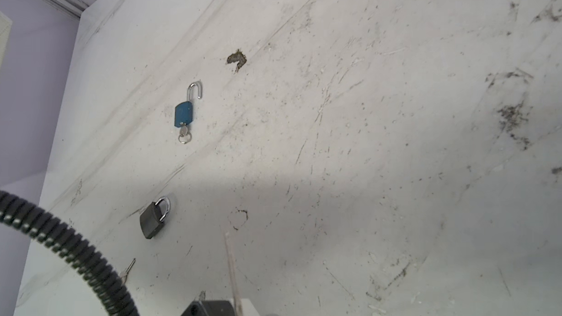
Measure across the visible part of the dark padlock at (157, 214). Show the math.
Actual size ≈ 4.7 cm
Edge pixels: (141, 230), (170, 202)
Size in pixels = √((170 - 141)² + (230 - 202)²) = 40 px
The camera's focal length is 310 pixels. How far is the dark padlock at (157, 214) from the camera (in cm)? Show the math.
Depth = focal length × actual size / size in pixels = 310 × 4.7 / 40 = 36.4 cm
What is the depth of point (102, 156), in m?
0.507
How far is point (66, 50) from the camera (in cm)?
74.1
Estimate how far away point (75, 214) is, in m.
0.521
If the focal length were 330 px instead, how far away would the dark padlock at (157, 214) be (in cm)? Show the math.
Depth = focal length × actual size / size in pixels = 330 × 4.7 / 40 = 38.8 cm
